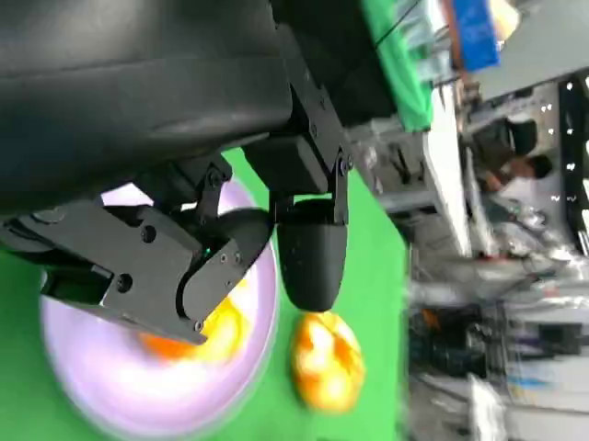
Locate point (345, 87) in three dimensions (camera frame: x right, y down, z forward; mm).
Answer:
(109, -319, 854)

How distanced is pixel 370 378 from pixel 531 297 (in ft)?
8.284

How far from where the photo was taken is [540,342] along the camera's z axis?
2.525 metres

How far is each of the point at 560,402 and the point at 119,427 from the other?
10.605 feet

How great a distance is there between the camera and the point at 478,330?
2727 mm

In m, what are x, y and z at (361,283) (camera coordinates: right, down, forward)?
(0.098, 0.099, 0.580)

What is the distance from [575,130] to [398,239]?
166.65 inches

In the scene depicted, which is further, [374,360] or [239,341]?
[374,360]

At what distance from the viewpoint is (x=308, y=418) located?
0.394 meters

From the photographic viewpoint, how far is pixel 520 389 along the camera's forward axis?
263.1 cm

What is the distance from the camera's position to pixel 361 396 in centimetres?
51.5

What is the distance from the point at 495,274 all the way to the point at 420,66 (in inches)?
91.57

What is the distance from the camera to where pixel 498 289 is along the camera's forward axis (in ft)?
8.774

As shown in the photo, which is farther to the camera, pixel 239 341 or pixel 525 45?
pixel 525 45

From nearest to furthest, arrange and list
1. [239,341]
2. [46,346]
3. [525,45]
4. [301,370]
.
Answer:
[46,346], [239,341], [301,370], [525,45]

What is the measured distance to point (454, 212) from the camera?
1.323 metres

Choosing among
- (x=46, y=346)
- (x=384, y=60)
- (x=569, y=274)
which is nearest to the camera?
(x=46, y=346)

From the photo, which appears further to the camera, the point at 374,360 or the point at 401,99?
the point at 401,99

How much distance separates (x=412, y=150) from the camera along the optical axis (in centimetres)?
355.8

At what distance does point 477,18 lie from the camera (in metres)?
0.794

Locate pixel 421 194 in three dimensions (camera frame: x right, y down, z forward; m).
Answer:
(0.426, -0.097, 1.261)

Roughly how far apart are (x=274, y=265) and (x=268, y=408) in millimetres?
135

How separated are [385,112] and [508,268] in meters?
2.293
